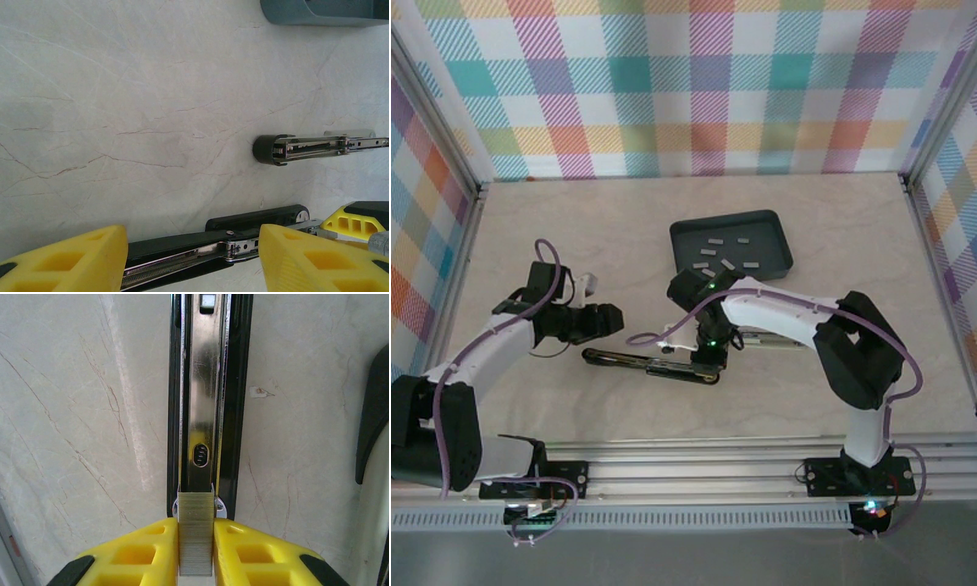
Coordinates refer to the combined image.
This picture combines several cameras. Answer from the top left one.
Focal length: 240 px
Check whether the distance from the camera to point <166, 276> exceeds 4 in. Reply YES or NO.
YES

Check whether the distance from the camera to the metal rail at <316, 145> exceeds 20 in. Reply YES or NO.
NO

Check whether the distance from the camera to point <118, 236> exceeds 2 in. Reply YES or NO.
YES

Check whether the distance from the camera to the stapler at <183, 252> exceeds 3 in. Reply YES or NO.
YES

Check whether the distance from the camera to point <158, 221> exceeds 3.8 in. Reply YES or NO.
YES

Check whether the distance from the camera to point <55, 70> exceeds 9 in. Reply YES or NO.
NO

